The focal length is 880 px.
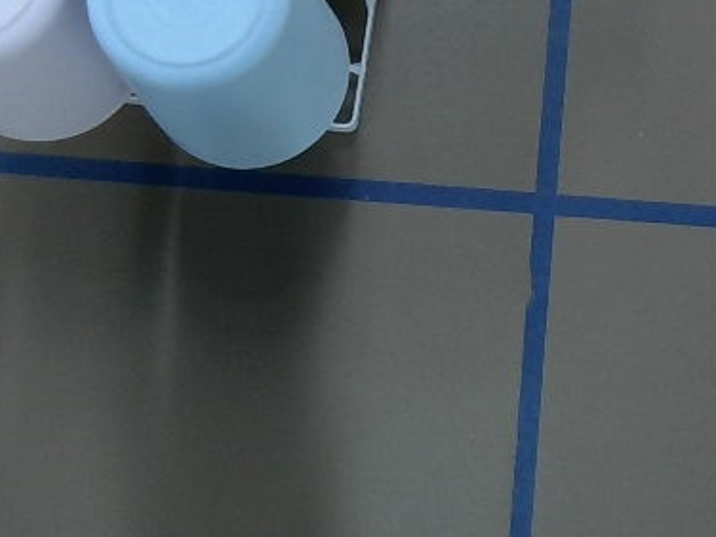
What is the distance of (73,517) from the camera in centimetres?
41.3

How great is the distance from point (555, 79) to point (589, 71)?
0.02m

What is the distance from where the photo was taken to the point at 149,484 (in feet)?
1.35

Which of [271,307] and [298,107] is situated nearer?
[298,107]

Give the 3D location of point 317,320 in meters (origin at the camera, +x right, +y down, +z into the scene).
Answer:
(-0.018, 0.024, 0.404)

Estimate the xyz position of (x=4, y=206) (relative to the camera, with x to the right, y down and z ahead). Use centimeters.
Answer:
(-15.9, -2.8, 41.2)

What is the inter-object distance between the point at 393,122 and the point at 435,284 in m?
0.08

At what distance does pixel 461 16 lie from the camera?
0.40 meters

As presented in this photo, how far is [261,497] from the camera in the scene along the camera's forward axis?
1.339 ft

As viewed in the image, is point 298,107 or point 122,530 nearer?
point 298,107

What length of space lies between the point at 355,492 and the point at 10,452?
15.5 centimetres

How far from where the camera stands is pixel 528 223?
397 mm

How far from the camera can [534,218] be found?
15.63 inches

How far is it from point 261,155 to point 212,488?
0.18m

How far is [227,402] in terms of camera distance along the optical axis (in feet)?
1.34

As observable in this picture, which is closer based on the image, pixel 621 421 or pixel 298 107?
pixel 298 107

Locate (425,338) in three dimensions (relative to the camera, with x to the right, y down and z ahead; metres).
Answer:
(0.031, 0.032, 0.401)

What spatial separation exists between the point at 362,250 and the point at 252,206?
0.05m

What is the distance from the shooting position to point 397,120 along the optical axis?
399 mm

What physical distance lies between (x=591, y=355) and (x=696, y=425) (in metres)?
0.06

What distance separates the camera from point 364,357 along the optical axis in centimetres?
40.3
